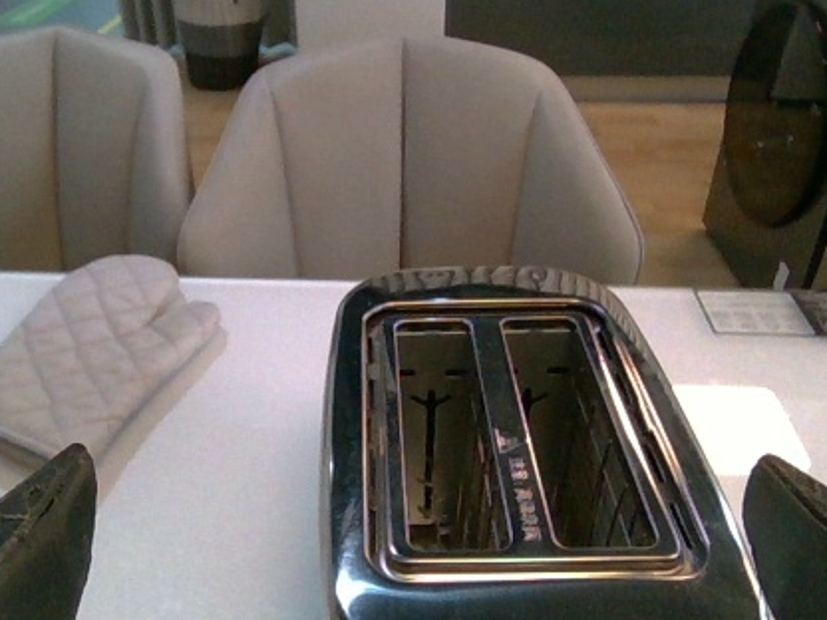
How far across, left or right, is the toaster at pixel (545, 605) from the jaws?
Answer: 5.5 centimetres right, roughly.
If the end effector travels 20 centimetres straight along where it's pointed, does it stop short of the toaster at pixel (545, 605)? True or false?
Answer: false
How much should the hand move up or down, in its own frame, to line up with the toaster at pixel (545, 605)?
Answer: Move 14.8 centimetres down.
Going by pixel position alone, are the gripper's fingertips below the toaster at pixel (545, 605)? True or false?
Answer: False.
